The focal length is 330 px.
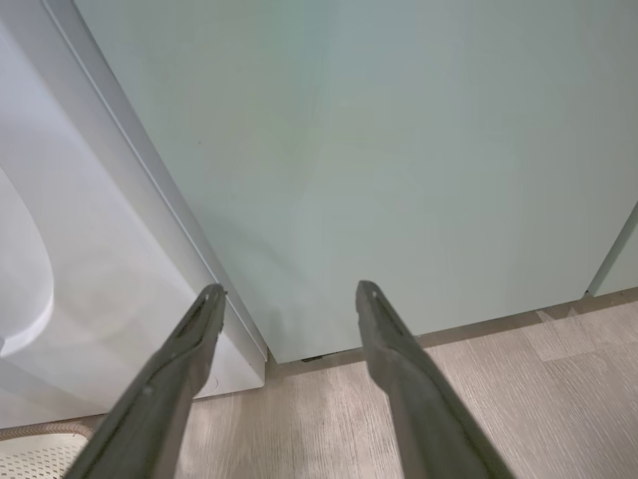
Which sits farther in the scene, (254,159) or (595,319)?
(595,319)

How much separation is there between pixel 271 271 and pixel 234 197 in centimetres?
9.3

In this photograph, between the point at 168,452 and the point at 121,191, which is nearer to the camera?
the point at 168,452

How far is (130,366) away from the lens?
15.47 inches

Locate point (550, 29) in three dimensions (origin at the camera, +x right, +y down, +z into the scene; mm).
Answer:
(147, -133, 212)

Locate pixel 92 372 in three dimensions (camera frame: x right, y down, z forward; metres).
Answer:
(-0.293, 0.173, 0.390)

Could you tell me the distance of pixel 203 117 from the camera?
0.683 ft

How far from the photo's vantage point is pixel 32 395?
41.7 cm

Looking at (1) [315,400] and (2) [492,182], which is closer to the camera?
(2) [492,182]

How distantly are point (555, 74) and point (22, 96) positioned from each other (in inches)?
13.61

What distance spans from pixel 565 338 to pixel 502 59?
0.45m

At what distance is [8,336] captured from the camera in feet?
1.13

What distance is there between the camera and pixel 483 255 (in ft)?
1.15

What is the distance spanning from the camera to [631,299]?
52.0cm

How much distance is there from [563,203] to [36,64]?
1.391 ft

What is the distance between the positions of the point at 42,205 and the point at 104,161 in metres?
0.07

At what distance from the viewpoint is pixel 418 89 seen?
8.79 inches

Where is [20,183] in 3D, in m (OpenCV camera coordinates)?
(-0.212, -0.040, 0.207)

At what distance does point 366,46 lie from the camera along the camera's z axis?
0.654 feet

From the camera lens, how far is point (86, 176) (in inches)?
8.39

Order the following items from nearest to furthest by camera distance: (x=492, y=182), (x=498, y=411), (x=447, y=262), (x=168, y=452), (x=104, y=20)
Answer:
(x=168, y=452) → (x=104, y=20) → (x=492, y=182) → (x=447, y=262) → (x=498, y=411)

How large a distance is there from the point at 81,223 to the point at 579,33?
0.38 meters

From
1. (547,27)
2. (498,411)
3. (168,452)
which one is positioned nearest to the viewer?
(168,452)
